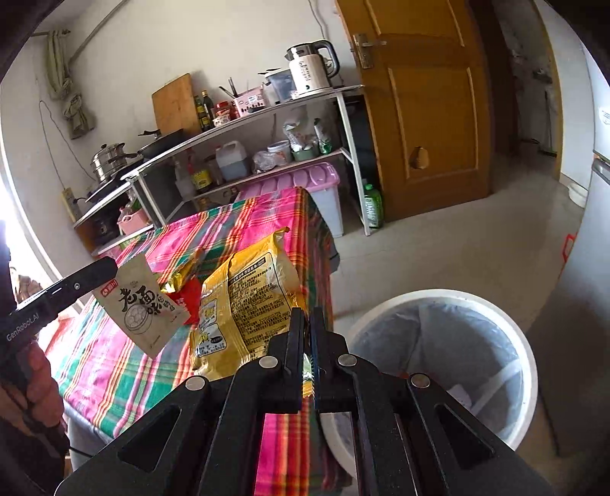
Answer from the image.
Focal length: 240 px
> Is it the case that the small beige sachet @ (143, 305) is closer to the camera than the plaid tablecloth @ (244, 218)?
yep
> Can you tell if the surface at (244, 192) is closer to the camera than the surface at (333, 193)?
nope
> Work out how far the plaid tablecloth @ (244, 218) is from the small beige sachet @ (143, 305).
34.4cm
